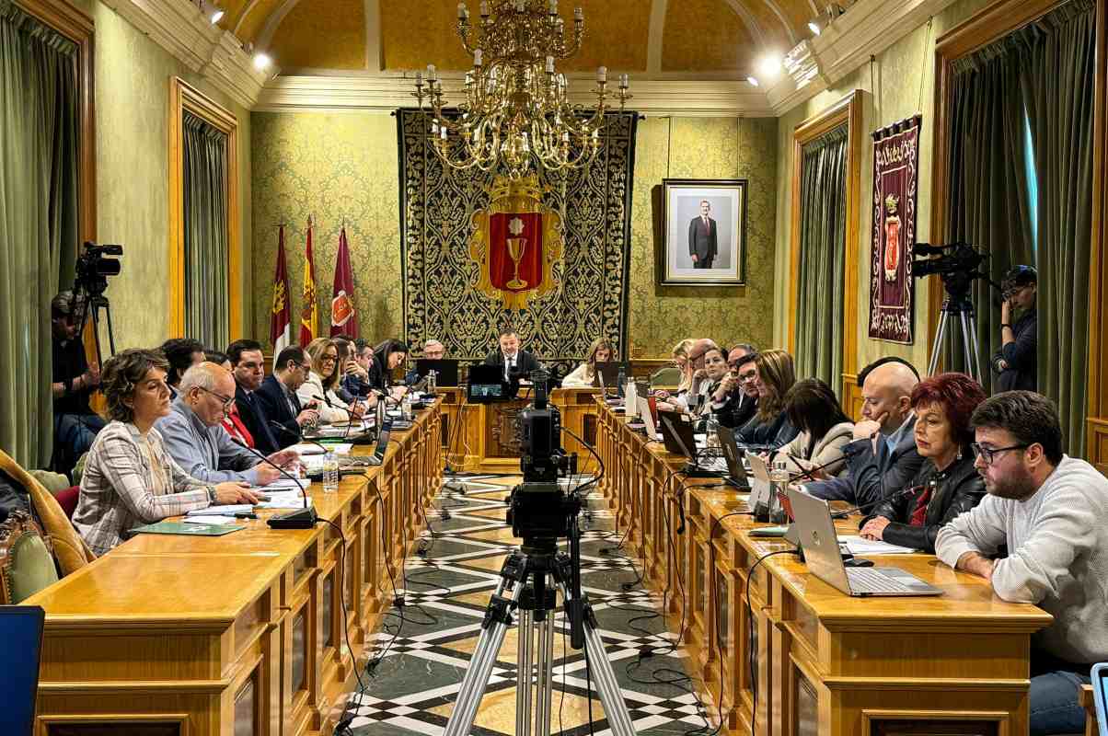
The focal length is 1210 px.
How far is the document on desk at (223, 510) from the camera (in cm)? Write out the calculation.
Opposite edges: (187, 513), (253, 509)
Actual size across the line of sight: about 22.6 cm
Apparent size = sqrt((253 - 187)^2 + (513 - 509)^2) = 66 px
Depth = focal length * actual size / apparent size = 1210 * 22.6 / 66 = 414.3 cm
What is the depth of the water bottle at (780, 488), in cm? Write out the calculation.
Opposite edges: (777, 453), (780, 522)
Actual size across the line of sight: about 23.0 cm
Apparent size = sqrt((780 - 777)^2 + (522 - 453)^2) = 69 px
Depth = focal length * actual size / apparent size = 1210 * 23.0 / 69 = 403.3 cm
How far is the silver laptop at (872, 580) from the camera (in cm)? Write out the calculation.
Opposite edges: (789, 486), (933, 595)
Actual size across the line of sight: about 44.7 cm
Apparent size = sqrt((933 - 789)^2 + (595 - 486)^2) = 181 px
Depth = focal length * actual size / apparent size = 1210 * 44.7 / 181 = 298.8 cm
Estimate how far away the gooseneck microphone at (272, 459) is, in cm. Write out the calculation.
Opposite edges: (240, 420), (288, 528)
Actual size across the line of sight: about 38.4 cm
Apparent size = sqrt((288 - 240)^2 + (528 - 420)^2) = 118 px
Depth = focal length * actual size / apparent size = 1210 * 38.4 / 118 = 393.8 cm
